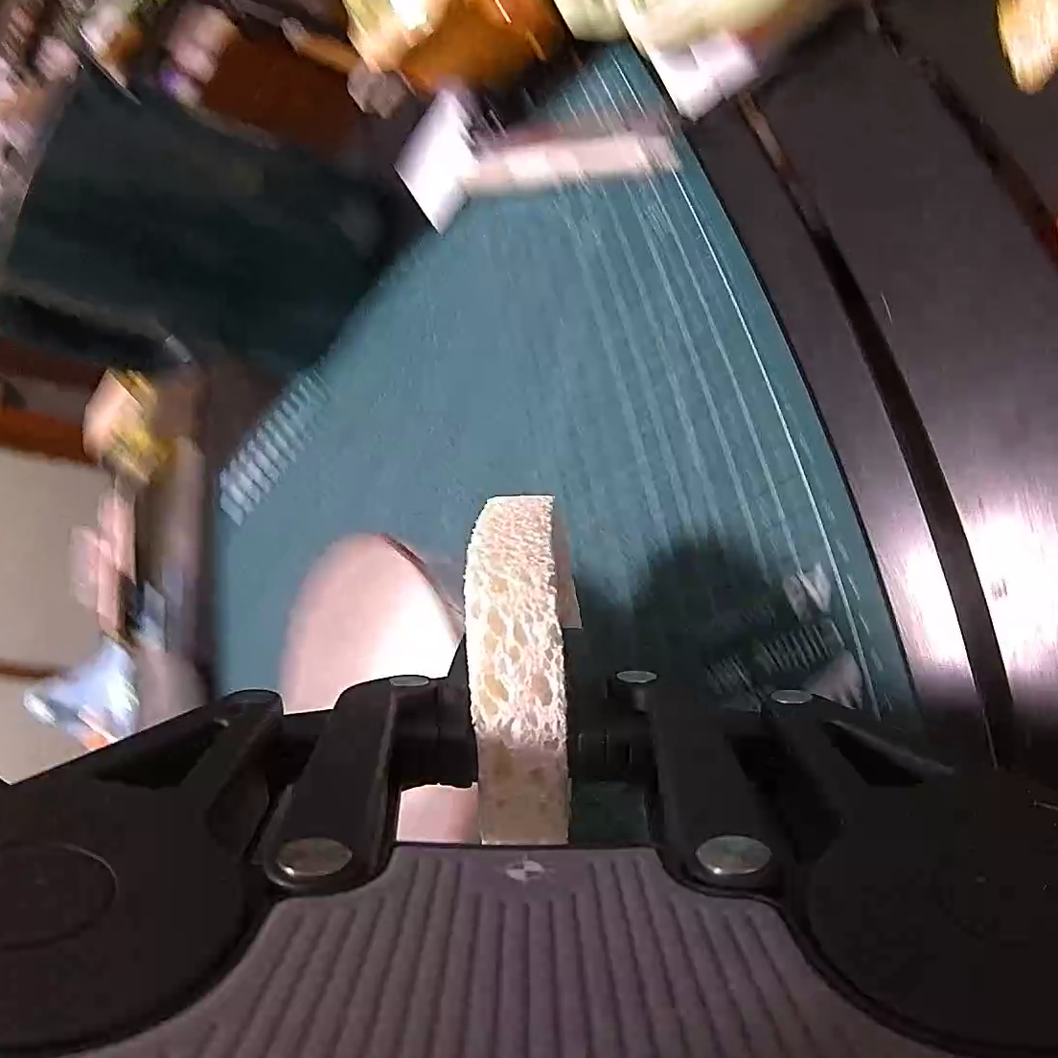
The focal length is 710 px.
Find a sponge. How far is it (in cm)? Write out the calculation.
Position in the image: (514, 635)
Edges: (468, 672), (565, 669)
Apparent size = √((565 − 468)² + (672 − 669)²) = 97 px
True size ≈ 1.3 cm
Distance = focal length × true size / apparent size = 710 × 1.3 / 97 = 9.5 cm
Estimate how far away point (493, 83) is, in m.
0.323
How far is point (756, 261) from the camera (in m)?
0.211
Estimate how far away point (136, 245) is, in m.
0.345
